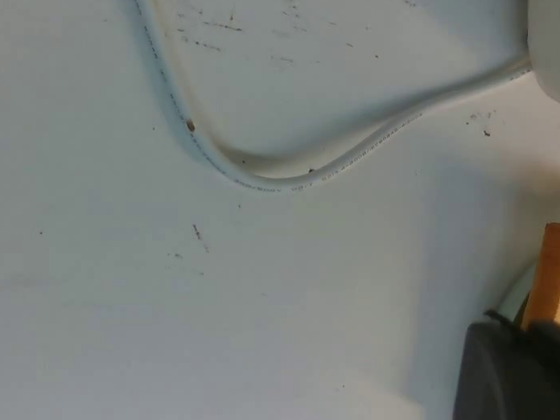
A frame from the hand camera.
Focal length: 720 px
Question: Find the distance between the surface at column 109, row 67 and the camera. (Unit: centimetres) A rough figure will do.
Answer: About 28 cm

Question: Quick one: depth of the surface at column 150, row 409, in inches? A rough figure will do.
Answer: About 12 in

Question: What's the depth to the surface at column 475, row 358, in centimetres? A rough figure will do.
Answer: About 12 cm

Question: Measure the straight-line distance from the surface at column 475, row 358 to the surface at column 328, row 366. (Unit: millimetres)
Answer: About 245 mm

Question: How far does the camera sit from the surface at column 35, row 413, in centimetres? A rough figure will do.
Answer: About 29 cm

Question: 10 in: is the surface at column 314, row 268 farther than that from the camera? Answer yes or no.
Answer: Yes

